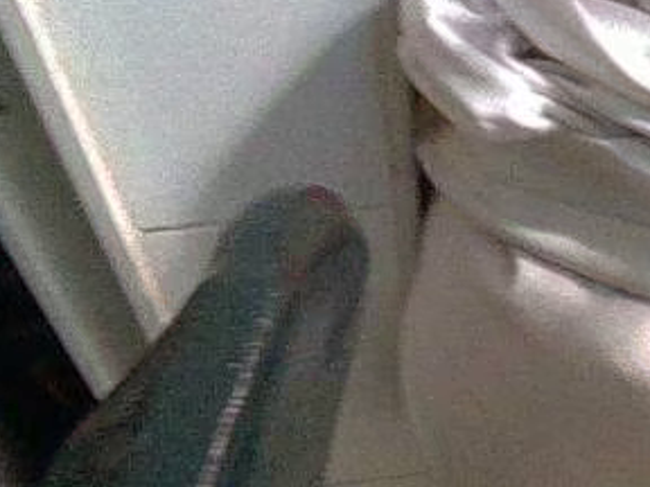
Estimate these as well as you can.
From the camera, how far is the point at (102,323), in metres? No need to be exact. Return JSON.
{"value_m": 0.51}
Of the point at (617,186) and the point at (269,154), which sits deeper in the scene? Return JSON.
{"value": "point at (269,154)"}
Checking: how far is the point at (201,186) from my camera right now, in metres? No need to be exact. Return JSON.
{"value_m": 0.44}
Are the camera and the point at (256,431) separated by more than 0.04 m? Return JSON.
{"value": true}
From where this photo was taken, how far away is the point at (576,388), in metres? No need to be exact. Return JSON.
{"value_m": 0.32}
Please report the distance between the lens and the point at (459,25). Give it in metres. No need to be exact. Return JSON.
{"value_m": 0.30}
